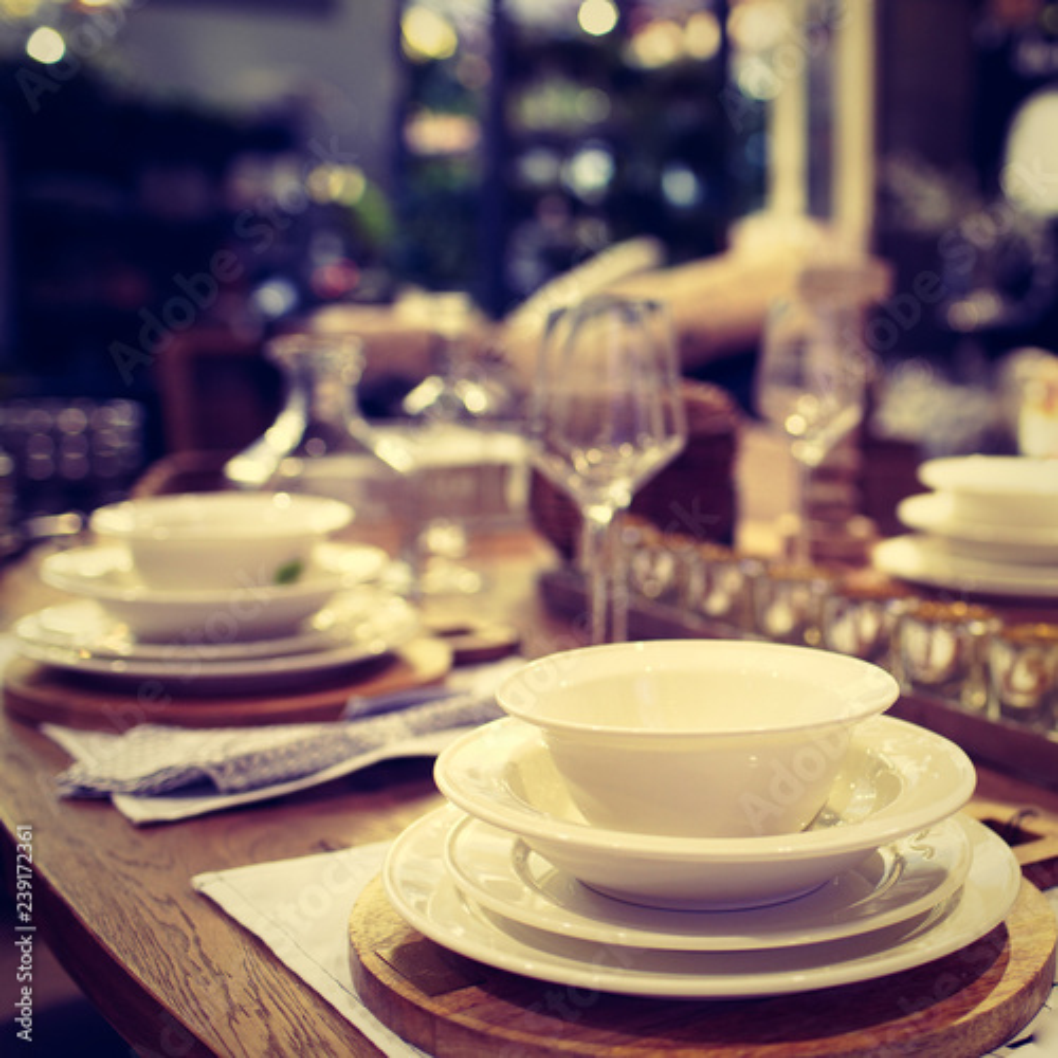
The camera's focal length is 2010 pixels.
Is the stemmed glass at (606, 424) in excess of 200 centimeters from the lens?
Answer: nope
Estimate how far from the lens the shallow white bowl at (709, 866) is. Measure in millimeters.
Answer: Somewhere near 786 millimeters.
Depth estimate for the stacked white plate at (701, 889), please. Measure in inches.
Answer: I'd estimate 31.6 inches.
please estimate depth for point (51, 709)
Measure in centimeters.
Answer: The camera is 135.5 centimeters from point (51, 709).
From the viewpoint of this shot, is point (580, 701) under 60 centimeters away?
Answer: nope
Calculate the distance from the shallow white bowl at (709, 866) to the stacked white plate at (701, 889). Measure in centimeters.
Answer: The distance is about 2.1 centimeters.
